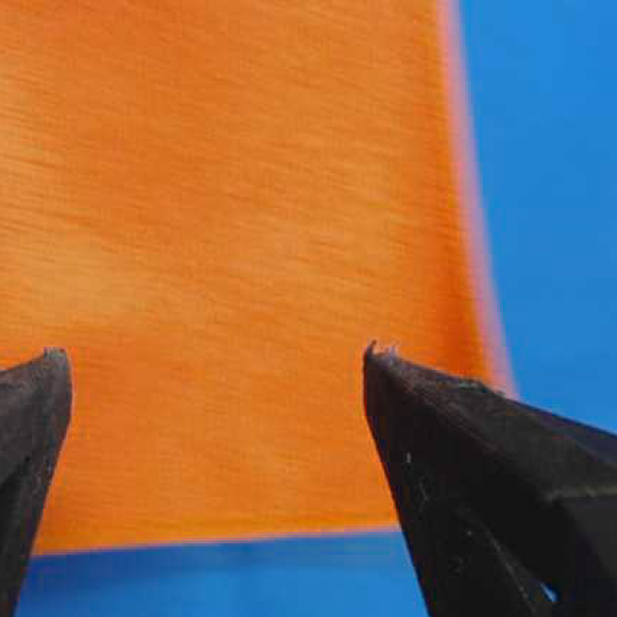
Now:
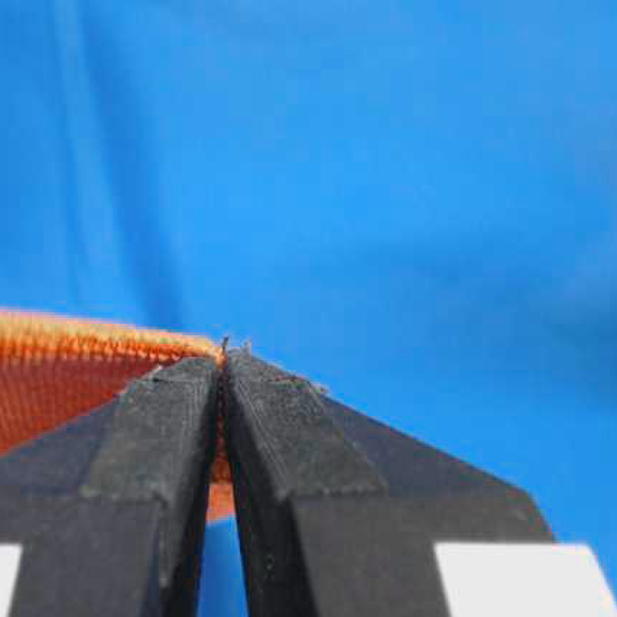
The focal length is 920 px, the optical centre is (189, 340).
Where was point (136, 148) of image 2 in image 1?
out of view
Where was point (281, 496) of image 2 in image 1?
on the gripper
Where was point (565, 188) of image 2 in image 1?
out of view
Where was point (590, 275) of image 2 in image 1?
out of view
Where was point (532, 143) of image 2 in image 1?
out of view
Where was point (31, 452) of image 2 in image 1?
on the gripper
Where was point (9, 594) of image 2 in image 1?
on the gripper
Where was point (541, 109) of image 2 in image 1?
out of view
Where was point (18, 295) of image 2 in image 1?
out of view
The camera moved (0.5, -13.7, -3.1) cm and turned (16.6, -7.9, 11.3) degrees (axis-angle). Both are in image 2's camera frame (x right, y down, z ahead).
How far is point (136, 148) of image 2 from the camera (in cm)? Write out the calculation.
Same point in image 1: out of view, so can't triangulate
Estimated depth: about 36.4 cm
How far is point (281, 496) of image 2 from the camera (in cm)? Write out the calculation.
Same point in image 1: it moves with the camera, so can't triangulate
Estimated depth: about 9.7 cm
